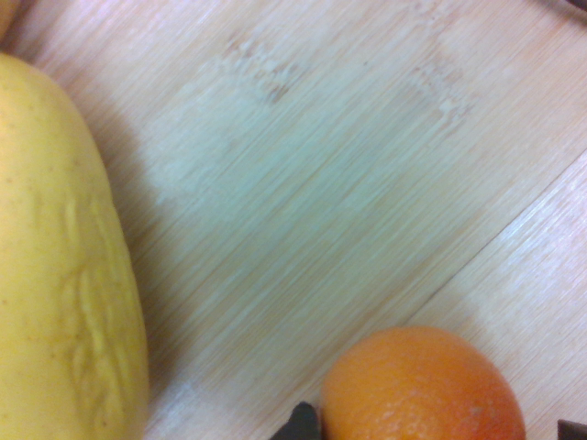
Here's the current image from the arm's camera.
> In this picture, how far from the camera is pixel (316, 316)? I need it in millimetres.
around 164 millimetres
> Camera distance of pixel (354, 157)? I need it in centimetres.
around 16.0 centimetres
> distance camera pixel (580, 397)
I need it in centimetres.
around 17.2 centimetres
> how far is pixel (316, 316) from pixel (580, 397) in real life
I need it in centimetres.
around 8.5 centimetres
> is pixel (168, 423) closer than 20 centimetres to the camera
yes
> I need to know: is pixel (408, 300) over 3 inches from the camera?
yes
